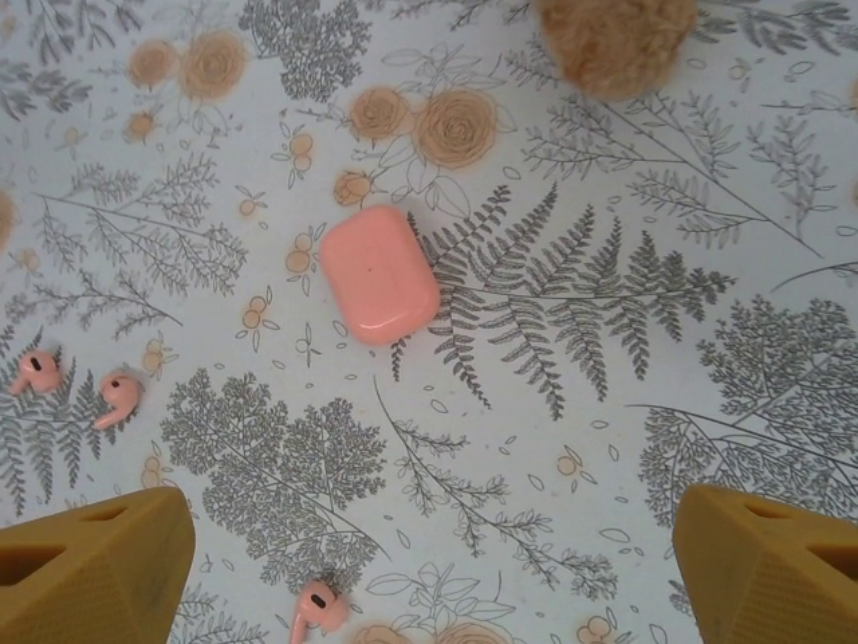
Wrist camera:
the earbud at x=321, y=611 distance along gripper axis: 7.6 centimeters
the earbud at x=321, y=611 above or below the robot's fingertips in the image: below
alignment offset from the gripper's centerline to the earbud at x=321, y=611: left by 4.7 centimeters and down by 13.6 centimeters
